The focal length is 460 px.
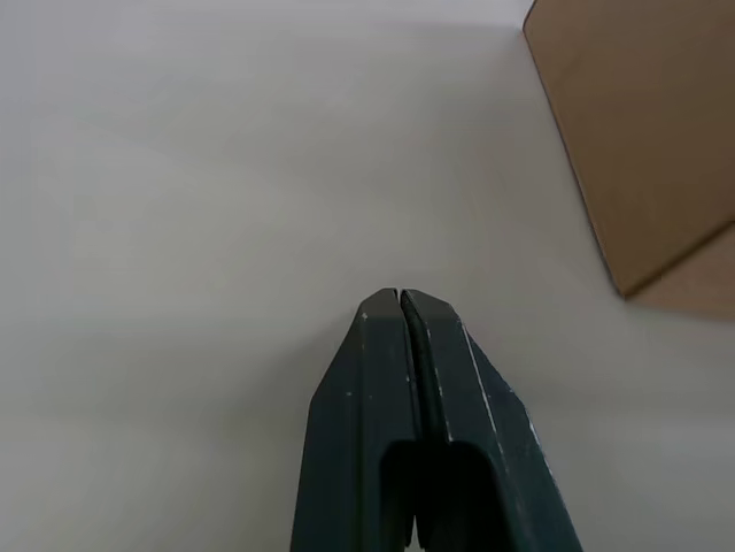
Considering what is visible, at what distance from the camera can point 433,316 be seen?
7.4cm

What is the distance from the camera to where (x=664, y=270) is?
0.101m

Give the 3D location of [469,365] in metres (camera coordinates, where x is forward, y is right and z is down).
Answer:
(0.066, 0.015, 0.013)

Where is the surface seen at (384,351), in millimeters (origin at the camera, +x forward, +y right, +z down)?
(67, 3, 11)

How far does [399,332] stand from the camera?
7.1cm

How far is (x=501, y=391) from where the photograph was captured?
63 millimetres

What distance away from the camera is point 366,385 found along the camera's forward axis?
62 millimetres

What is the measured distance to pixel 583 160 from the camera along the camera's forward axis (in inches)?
5.31

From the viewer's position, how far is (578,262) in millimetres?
120

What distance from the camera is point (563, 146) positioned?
151 millimetres

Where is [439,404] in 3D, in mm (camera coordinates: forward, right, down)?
(60, 10, 17)

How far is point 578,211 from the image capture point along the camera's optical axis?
132 millimetres
